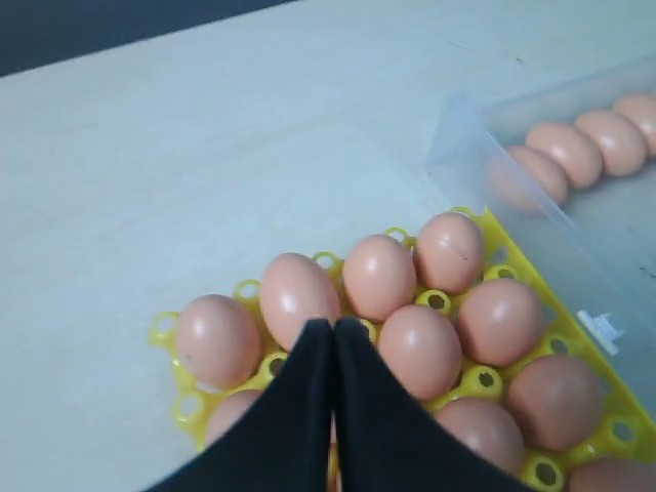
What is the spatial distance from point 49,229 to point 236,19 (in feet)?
0.919

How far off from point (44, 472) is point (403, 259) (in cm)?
22.4

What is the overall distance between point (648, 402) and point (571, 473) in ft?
0.315

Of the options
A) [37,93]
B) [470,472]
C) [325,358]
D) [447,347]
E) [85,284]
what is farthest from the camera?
[37,93]

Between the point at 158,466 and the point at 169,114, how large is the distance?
0.278 m

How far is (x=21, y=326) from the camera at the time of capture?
31.9cm

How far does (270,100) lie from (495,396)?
0.304 meters

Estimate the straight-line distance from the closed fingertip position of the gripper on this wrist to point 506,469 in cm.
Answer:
15.1

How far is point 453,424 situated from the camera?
23.5cm

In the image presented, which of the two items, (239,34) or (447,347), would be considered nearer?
(447,347)

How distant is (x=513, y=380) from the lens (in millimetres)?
265

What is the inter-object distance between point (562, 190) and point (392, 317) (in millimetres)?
169

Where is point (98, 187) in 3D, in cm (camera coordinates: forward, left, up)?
(38.5, 17.2, 2.7)

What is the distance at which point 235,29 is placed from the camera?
50.5 cm

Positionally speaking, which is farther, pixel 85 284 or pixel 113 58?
pixel 113 58

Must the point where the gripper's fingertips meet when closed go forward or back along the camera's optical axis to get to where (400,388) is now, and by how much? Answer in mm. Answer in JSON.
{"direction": "back", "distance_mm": 34}

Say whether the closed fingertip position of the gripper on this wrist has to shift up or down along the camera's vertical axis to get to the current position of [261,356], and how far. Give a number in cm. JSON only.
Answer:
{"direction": "down", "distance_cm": 3.9}

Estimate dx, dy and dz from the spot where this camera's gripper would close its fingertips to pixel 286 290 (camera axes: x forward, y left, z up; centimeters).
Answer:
(14.3, 2.2, -0.3)

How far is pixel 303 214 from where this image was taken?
0.379 m

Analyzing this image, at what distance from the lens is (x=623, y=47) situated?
1.695ft

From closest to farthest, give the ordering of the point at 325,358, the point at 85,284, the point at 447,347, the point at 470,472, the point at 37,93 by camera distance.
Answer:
the point at 470,472
the point at 325,358
the point at 447,347
the point at 85,284
the point at 37,93

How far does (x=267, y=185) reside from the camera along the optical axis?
0.393 metres

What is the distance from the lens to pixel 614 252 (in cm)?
36.3

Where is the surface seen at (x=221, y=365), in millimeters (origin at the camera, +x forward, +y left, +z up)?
(250, 52, -70)

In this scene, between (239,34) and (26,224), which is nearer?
(26,224)

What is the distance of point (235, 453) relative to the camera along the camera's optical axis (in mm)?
67

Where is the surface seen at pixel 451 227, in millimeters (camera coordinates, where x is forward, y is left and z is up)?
(296, -73, -2)
